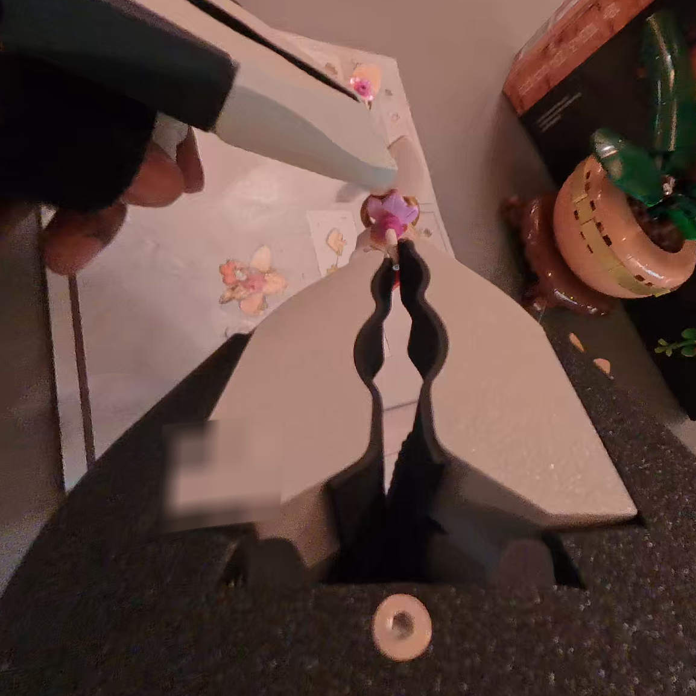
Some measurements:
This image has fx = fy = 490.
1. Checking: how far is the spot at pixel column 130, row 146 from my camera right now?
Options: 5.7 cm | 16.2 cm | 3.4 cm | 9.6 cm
9.6 cm
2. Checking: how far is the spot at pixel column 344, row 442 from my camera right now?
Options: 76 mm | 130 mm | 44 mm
76 mm
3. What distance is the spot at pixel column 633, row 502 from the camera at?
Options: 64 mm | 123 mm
64 mm
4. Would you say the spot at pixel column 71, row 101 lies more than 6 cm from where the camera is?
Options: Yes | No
Yes
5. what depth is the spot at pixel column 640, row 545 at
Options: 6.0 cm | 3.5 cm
6.0 cm
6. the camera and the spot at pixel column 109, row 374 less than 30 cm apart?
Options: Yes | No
Yes
